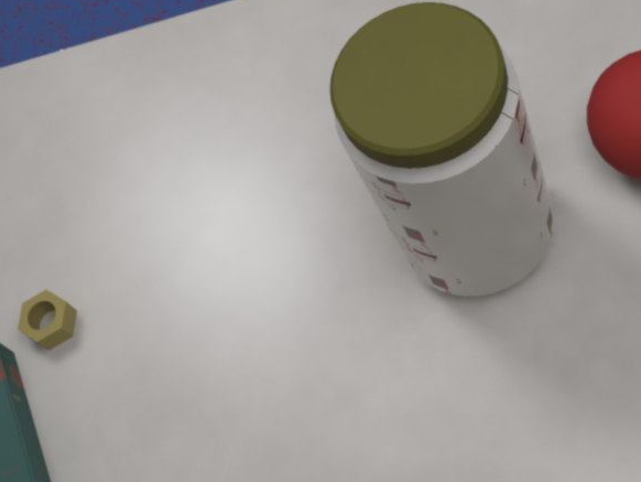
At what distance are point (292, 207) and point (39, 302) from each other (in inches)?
5.63

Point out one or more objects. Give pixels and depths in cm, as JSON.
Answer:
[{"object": "jar", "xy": [444, 146], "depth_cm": 48.6}, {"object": "nut", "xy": [36, 313], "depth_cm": 67.4}]

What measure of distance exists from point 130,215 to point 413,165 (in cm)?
24.1

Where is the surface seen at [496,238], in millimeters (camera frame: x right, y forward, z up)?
(78, 559, 1)

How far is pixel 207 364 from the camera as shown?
0.64 metres

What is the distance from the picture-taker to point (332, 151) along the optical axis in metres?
0.67

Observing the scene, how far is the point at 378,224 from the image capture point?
0.65 metres

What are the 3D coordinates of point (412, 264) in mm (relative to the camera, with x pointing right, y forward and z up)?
(44, 606, -11)

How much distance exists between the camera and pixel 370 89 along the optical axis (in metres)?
0.50

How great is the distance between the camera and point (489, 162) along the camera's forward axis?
0.51 metres

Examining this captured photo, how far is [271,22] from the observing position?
28.32 inches

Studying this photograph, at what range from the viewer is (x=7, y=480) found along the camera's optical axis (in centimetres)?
62.1

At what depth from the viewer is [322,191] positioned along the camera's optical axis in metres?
0.66
